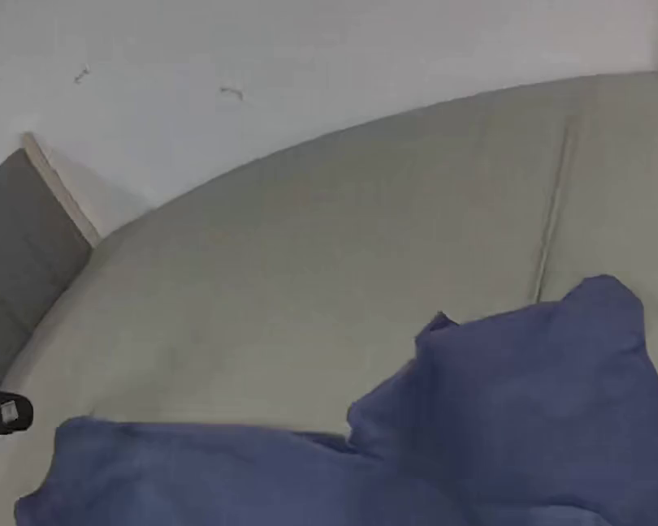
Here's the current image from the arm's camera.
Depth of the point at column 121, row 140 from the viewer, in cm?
107.5 cm
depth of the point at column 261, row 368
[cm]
41.8 cm
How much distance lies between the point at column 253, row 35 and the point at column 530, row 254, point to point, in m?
0.737 m
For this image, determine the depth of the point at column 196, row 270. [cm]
67.9 cm
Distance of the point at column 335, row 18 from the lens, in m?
0.808 m
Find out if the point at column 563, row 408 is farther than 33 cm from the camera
no
